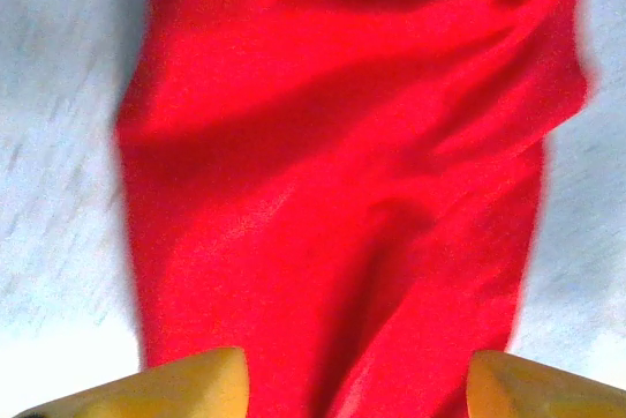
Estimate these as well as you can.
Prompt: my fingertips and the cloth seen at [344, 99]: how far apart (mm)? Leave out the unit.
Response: 115

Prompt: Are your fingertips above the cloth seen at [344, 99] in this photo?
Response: no

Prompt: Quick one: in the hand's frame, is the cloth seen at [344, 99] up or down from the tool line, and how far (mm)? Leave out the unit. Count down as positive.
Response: -30

